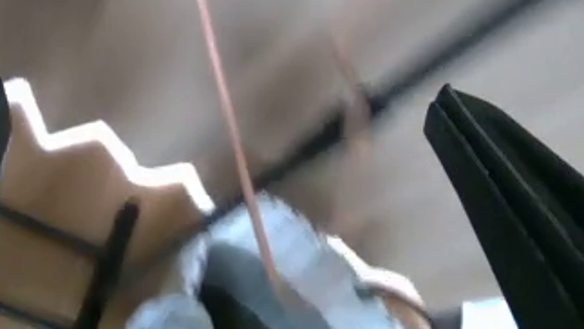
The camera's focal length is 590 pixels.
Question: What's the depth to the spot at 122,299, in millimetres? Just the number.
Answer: 1026

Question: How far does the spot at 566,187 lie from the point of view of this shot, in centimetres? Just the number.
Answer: 13.4

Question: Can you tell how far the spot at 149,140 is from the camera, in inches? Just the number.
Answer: 40.4

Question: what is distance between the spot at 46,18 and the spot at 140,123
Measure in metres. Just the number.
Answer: 0.276

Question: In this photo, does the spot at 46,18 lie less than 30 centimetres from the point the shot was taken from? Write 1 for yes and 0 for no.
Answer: 0

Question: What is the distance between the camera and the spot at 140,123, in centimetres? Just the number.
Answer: 98.1

